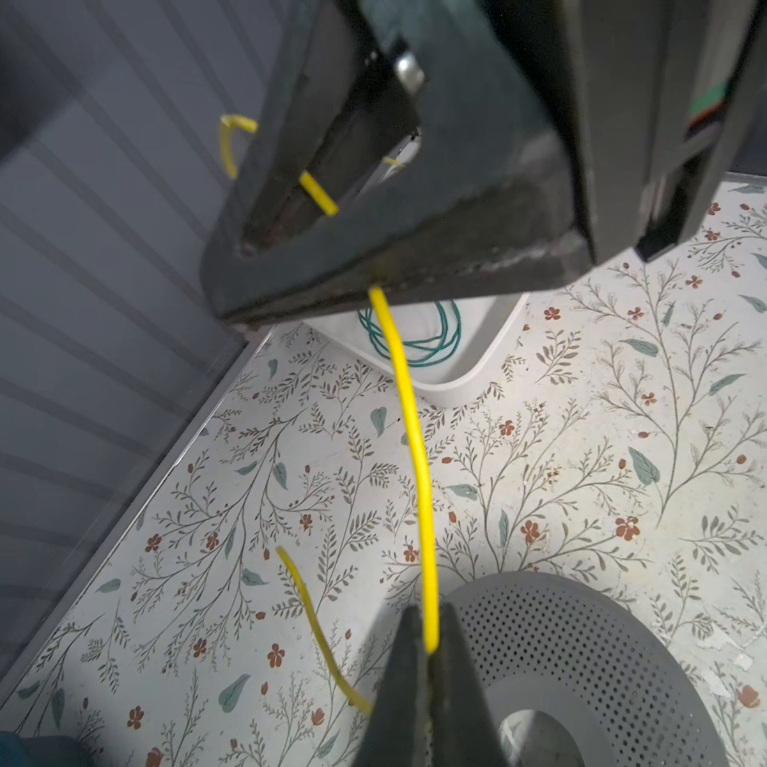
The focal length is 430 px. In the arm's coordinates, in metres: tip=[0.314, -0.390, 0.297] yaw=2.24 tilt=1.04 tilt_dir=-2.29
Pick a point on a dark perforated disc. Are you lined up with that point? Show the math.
Dark perforated disc: at (569, 659)
Going straight down, the gripper lands at: (526, 654)
Error right in the image ≈ 0.025 m
Error up in the image ≈ -0.003 m
Image right, in the arm's axes = (cos(yaw), sin(yaw)) = (cos(2.24), sin(2.24)) = (-0.620, 0.784)
Image up, in the arm's axes = (-sin(yaw), cos(yaw)) = (-0.784, -0.620)
Move = error right × image right + error up × image up = 0.025 × (-0.620, 0.784) + (-0.003) × (-0.784, -0.620) = (-0.013, 0.021) m
Target = tip + move = (0.314, -0.390) + (-0.013, 0.021) = (0.301, -0.369) m
Distance to move = √((-0.013)² + 0.021²) = 0.025 m
Lined up (within 0.02 m)? 0.025 ≥ 0.02, so no
